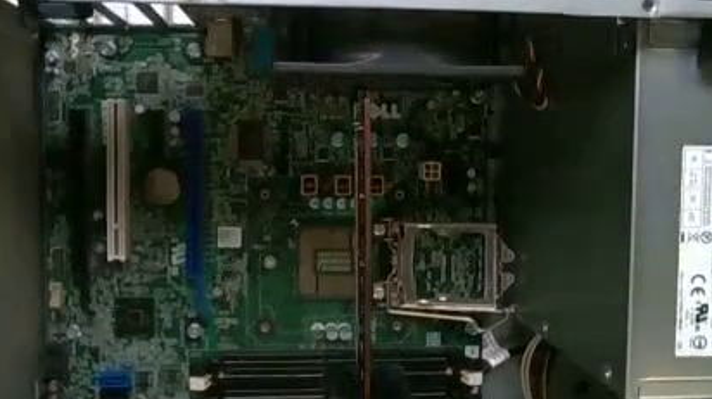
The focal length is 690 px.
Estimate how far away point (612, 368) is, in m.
0.26
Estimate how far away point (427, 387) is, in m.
0.39
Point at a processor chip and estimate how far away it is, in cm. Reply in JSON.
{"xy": [324, 244], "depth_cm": 38.1}
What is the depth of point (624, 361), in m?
0.25
